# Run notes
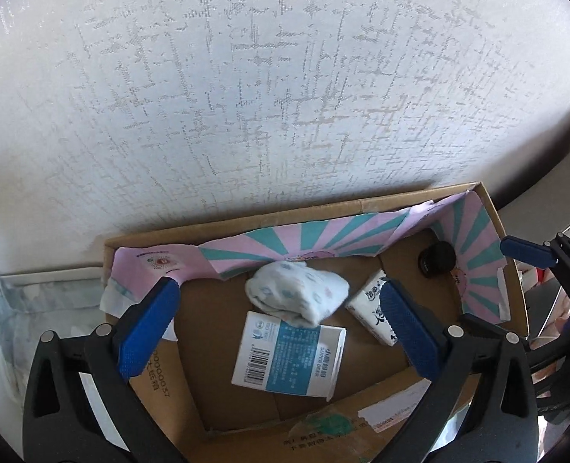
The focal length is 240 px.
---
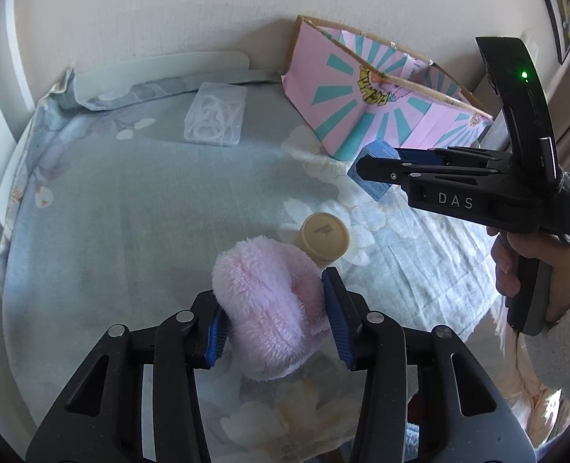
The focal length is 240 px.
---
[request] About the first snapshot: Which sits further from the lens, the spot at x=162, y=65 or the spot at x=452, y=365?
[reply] spot at x=162, y=65
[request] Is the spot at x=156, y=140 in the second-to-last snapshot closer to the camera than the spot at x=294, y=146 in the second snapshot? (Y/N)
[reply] Y
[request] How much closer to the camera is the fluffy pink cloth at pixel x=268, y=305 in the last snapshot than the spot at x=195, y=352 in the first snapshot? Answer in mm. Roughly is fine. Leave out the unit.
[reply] 99
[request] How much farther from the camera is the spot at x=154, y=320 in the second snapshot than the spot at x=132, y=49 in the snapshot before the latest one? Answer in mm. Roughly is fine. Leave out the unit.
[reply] 77
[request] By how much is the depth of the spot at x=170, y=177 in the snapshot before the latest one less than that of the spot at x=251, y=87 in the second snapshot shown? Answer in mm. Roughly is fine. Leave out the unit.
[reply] 163
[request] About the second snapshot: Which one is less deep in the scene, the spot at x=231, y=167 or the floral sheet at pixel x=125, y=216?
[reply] floral sheet at pixel x=125, y=216
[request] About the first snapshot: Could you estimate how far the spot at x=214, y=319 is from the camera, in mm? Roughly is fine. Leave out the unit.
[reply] 205
